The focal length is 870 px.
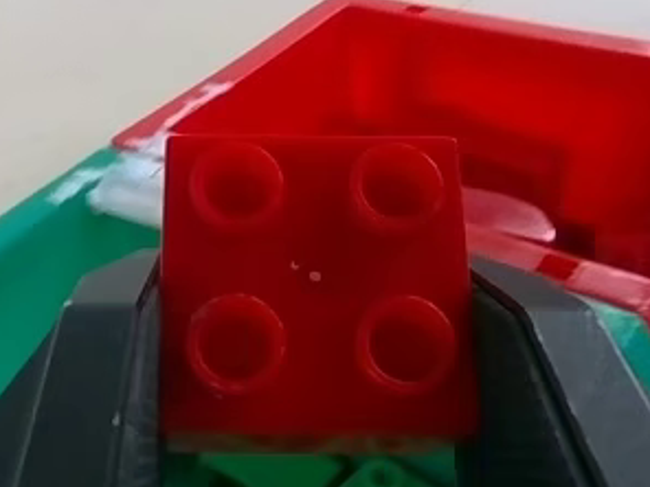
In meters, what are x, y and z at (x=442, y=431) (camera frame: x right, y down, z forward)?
(0.011, 0.018, 0.085)

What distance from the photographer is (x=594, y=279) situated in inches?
6.88

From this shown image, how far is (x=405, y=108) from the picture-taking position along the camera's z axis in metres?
0.294

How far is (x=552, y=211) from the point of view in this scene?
0.926 ft

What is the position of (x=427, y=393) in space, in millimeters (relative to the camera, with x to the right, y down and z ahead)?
(10, 15, 87)

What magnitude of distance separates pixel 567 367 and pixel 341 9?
0.756 feet

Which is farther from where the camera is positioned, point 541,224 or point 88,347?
point 541,224

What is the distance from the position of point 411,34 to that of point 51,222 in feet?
0.445

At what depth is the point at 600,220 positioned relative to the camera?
0.917 ft

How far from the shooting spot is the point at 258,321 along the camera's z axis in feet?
0.284

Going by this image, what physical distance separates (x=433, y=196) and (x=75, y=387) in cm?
4.2

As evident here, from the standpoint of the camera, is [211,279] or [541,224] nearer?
[211,279]

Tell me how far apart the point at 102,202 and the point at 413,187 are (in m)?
0.138

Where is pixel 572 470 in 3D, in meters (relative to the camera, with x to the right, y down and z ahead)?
(0.018, 0.017, 0.065)

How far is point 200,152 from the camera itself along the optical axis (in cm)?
9.2

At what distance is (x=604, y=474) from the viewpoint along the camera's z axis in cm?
6.4

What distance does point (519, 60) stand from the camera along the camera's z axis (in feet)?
0.895

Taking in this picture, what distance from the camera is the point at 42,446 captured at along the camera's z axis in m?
0.064

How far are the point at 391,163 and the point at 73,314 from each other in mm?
37
